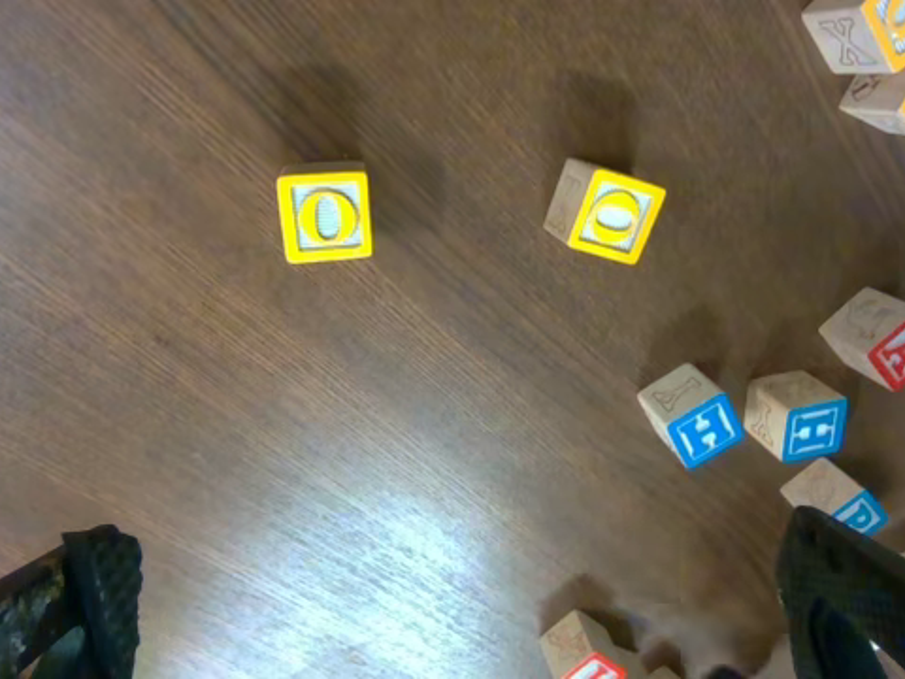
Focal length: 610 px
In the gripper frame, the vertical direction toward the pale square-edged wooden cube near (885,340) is down.
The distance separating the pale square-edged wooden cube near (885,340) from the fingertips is 26.5cm.
